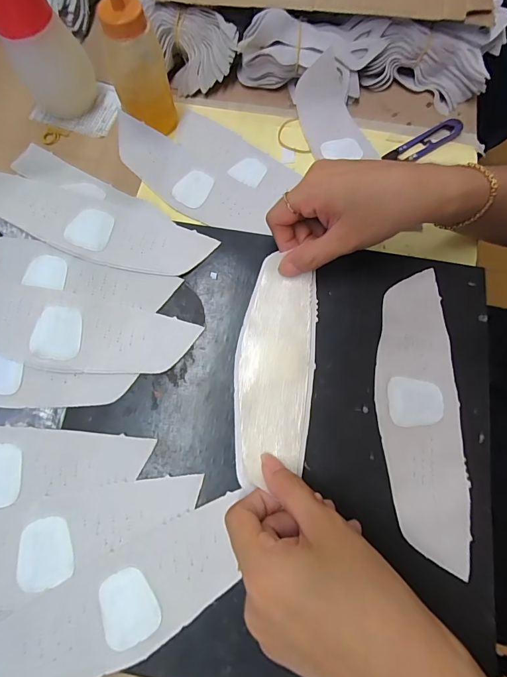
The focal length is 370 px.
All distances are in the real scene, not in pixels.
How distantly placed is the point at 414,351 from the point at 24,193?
0.34 m

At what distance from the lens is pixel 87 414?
0.897 ft

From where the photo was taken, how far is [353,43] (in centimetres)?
32.8

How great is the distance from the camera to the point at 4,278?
281mm

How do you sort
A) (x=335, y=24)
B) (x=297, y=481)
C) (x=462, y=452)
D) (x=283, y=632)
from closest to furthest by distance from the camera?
1. (x=283, y=632)
2. (x=297, y=481)
3. (x=462, y=452)
4. (x=335, y=24)

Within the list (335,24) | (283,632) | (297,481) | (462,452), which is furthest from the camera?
(335,24)

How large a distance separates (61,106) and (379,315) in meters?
0.38

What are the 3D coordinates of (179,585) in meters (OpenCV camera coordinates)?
(-0.045, 0.148, 0.250)

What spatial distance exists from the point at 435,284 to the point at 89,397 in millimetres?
277

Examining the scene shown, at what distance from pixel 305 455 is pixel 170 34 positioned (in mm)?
408

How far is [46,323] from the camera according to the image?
0.886ft

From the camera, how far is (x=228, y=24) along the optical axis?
325 millimetres

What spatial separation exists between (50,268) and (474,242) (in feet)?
1.16

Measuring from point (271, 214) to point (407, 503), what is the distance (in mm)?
219

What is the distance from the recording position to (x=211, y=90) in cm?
36.0

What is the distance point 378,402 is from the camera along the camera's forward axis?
0.28 meters

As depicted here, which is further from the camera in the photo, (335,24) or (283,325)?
(335,24)

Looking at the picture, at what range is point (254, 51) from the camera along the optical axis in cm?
33.0

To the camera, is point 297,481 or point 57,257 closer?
point 297,481

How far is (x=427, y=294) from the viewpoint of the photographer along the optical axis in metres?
0.29

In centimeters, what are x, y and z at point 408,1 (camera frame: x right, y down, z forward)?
(14.2, -30.7, 30.0)

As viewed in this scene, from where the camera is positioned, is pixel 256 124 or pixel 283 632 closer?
pixel 283 632

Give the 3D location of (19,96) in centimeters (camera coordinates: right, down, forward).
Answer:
(-24.6, -25.6, 35.7)
